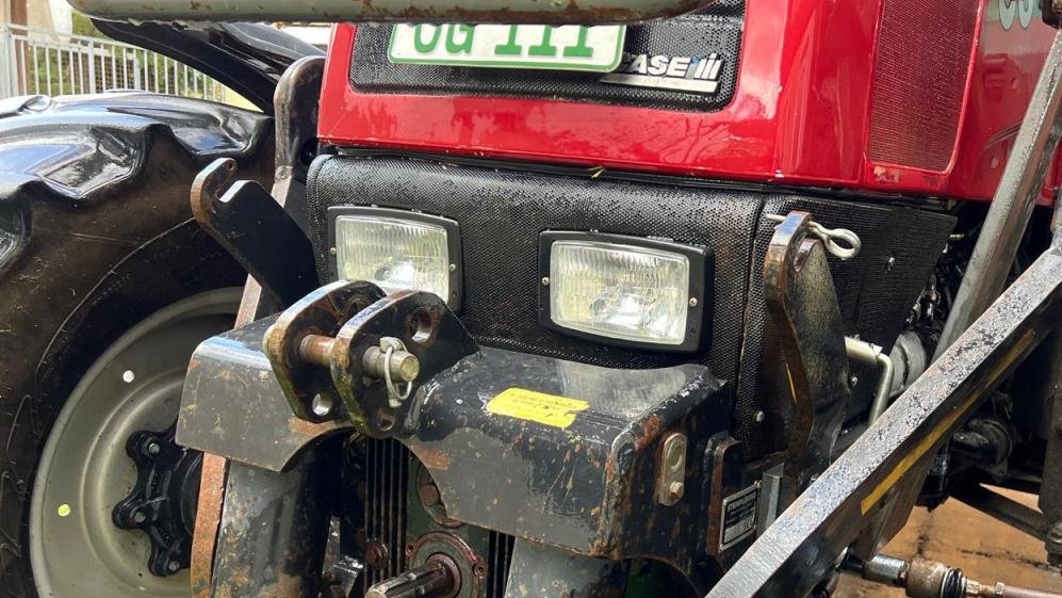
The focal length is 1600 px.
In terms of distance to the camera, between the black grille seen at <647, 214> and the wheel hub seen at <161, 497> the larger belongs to the wheel hub.
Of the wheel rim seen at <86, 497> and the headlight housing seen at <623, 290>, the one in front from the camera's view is the headlight housing.
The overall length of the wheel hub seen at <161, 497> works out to 23 cm.
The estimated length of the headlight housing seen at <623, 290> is 21 cm.
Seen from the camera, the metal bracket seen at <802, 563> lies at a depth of 176 cm.
